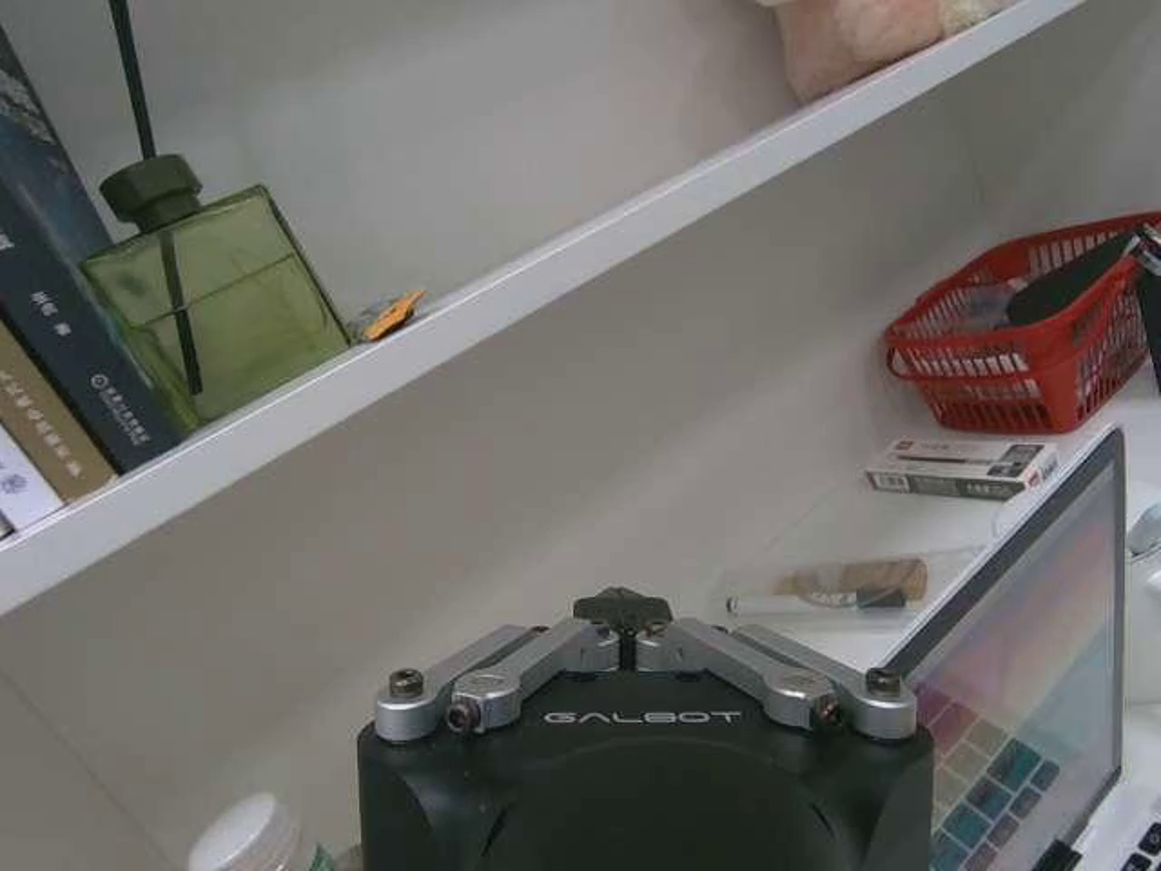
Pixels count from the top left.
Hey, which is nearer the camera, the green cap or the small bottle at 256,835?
the small bottle
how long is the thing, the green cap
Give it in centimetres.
around 4.0 cm
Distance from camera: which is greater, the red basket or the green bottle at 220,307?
the red basket
